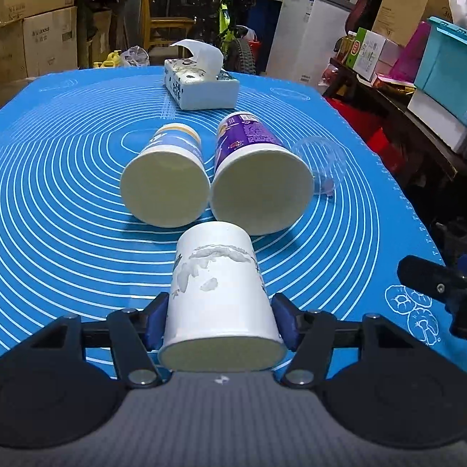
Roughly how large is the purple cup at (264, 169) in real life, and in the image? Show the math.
Real size: about 9.0 cm
Opposite edges: (257, 235), (269, 129)
Size in the image = sqrt((269 - 257)^2 + (235 - 129)^2) = 107 px
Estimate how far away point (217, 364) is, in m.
0.110
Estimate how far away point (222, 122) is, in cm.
26.7
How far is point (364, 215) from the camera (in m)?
0.275
